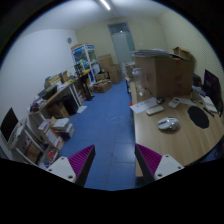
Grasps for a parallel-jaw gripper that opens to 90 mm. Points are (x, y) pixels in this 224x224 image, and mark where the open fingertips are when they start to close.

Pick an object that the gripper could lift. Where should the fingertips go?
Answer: [[149, 108], [158, 115]]

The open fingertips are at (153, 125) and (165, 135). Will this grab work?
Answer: No

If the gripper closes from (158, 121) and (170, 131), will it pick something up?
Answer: Yes

